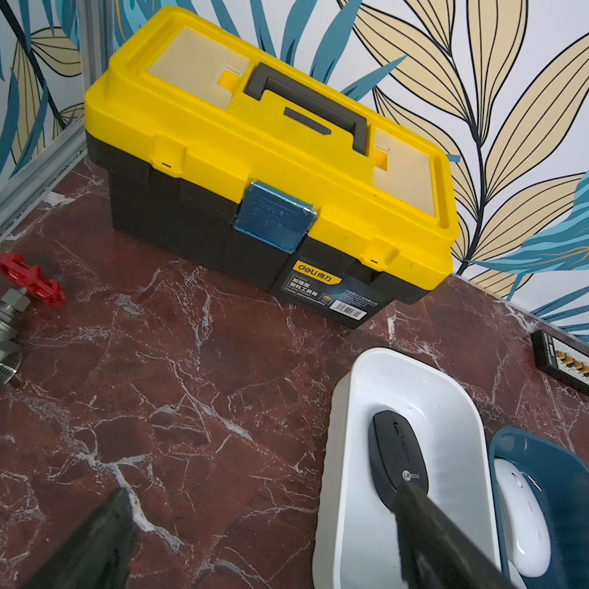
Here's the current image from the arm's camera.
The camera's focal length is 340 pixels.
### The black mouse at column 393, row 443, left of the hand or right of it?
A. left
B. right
B.

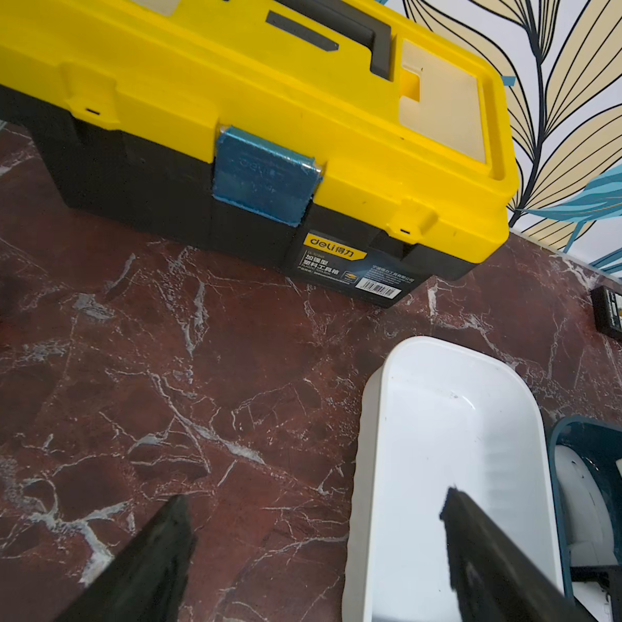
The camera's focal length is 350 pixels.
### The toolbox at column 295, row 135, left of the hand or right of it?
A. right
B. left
B.

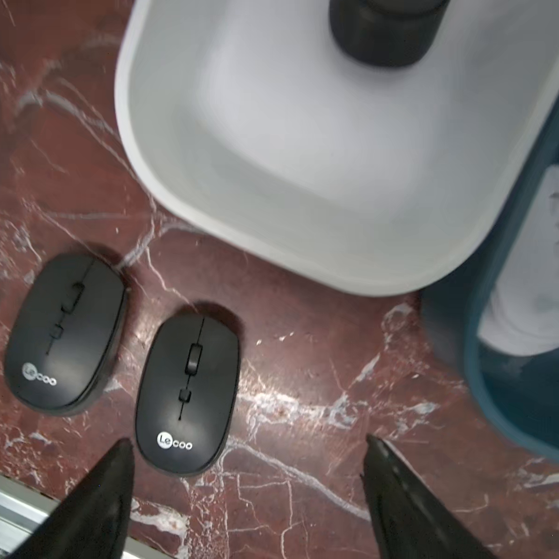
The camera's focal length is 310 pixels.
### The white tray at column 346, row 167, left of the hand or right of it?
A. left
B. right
B.

